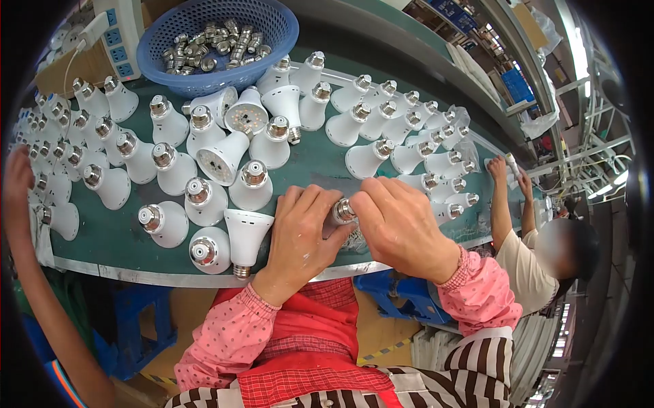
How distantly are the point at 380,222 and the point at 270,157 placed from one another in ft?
0.613

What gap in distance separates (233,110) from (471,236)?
66.1 centimetres

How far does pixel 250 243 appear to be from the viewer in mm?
241

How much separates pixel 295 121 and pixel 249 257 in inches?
8.56

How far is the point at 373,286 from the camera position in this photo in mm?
1005

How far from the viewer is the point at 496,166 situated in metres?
0.554

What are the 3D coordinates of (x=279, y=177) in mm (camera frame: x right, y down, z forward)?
(-68, -48, 319)

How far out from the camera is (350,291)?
0.486 metres

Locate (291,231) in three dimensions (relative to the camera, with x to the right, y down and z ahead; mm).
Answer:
(-34, 26, 229)

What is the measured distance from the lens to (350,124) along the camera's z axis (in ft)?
1.095

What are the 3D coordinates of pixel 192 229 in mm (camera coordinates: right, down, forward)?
(-184, 30, 254)

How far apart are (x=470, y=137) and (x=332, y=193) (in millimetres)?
647

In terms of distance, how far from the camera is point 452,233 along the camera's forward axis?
1.522ft

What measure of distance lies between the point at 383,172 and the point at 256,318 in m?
0.336

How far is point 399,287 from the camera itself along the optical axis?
0.863m

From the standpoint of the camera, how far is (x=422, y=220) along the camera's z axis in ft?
0.615

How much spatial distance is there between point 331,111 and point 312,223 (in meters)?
0.253

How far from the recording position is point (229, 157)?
0.240 m
